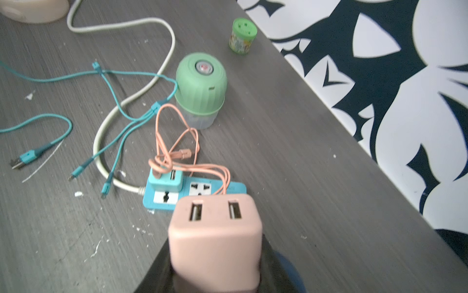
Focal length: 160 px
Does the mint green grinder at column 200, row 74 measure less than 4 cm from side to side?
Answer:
no
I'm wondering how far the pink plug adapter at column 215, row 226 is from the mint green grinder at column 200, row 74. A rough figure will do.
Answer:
22 cm
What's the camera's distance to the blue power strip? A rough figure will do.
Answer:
25 cm
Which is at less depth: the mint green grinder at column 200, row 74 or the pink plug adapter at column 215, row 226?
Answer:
the pink plug adapter
